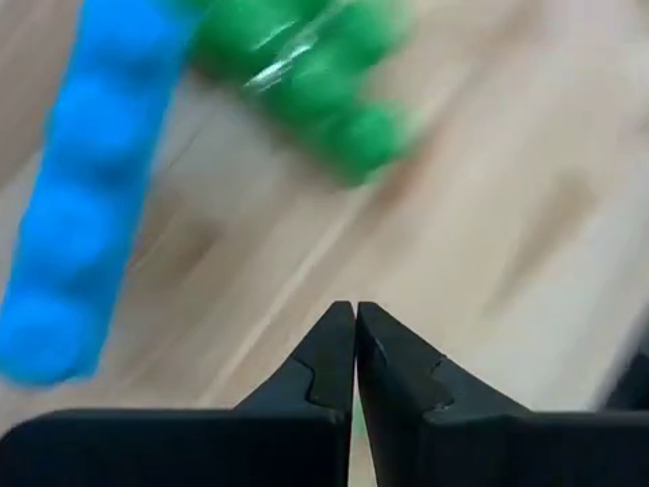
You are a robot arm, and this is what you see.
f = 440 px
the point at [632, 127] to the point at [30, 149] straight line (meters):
0.343
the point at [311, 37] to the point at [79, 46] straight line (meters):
0.080
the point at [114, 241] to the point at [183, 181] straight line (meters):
0.060
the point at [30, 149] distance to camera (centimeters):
16.3
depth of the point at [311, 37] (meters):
0.164
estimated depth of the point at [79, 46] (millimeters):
123
